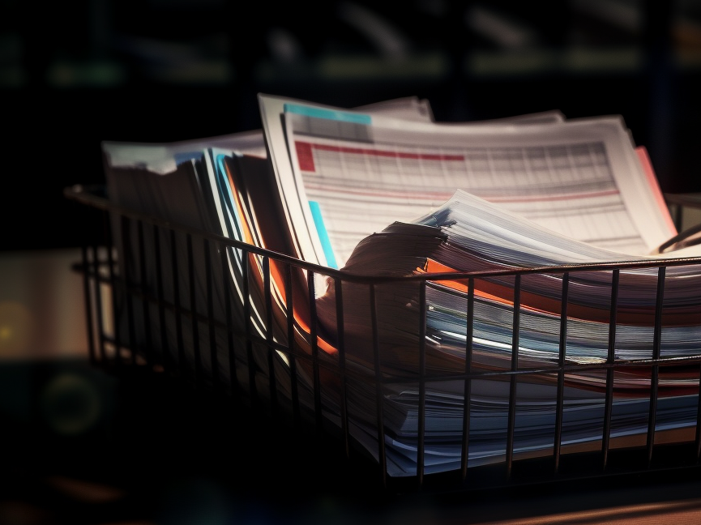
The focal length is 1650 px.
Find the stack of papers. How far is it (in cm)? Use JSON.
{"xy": [452, 320], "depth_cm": 73.4}
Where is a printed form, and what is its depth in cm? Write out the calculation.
Position in the image: (451, 158)
Endpoints: (275, 165), (660, 194)
Apparent size = sqrt((660 - 275)^2 + (194 - 165)^2) = 386 px
True size ≈ 21.1 cm
Depth = focal length * true size / apparent size = 1650 * 21.1 / 386 = 90.2 cm
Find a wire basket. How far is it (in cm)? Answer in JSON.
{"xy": [501, 433], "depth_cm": 74.9}
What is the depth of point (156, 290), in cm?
87.2
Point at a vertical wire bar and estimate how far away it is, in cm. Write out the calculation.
Position in the image: (654, 372)
Endpoints: (650, 466), (661, 266)
Apparent size = sqrt((661 - 650)^2 + (466 - 266)^2) = 200 px
True size ≈ 9.2 cm
Depth = focal length * true size / apparent size = 1650 * 9.2 / 200 = 75.9 cm
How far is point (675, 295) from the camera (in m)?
0.765
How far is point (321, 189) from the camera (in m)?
0.845
